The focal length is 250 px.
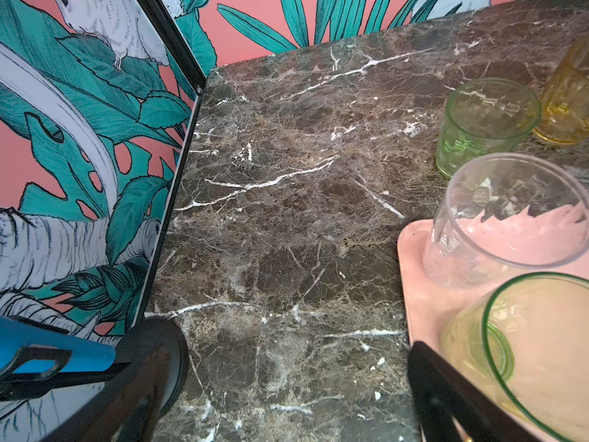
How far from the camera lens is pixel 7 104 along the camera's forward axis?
25.8 centimetres

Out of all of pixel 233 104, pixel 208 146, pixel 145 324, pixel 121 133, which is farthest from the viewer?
pixel 233 104

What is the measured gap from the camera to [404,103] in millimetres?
408

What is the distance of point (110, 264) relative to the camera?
0.374 meters

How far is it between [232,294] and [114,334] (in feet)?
0.684

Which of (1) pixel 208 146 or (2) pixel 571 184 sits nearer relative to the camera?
(2) pixel 571 184

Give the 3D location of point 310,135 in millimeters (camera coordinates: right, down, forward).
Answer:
(26, -138, 425)

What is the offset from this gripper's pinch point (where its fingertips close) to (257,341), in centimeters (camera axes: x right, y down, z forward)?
(-4.3, 9.3, 22.0)

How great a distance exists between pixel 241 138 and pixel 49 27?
28.1 cm

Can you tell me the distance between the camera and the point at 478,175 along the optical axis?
20.1cm

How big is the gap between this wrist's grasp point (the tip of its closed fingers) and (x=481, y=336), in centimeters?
13.2

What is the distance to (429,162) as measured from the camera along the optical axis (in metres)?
0.359

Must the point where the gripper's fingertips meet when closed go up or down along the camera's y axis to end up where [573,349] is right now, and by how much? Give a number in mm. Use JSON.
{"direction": "down", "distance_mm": 34}

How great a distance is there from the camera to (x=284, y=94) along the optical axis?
0.479 meters

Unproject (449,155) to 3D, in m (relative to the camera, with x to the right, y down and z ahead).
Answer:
(0.189, -0.076, 0.308)

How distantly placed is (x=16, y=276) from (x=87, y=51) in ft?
0.985

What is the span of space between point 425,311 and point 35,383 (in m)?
0.368

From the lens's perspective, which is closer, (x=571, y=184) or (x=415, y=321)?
(x=571, y=184)

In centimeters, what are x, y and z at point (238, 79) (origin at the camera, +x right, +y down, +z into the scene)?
(-12.3, -28.8, 52.8)

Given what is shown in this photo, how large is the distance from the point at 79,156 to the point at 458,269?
468 millimetres

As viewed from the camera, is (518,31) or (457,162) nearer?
(457,162)

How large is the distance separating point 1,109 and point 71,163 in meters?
0.081

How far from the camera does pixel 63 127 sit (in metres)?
0.313

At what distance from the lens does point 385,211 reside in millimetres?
344

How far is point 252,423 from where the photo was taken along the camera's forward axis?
283mm

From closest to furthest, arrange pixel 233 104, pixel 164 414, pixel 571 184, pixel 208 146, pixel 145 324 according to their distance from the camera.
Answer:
pixel 571 184 → pixel 164 414 → pixel 145 324 → pixel 208 146 → pixel 233 104

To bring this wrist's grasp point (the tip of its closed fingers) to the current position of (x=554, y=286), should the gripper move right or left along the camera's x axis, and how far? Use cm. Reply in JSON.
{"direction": "right", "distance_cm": 16.6}
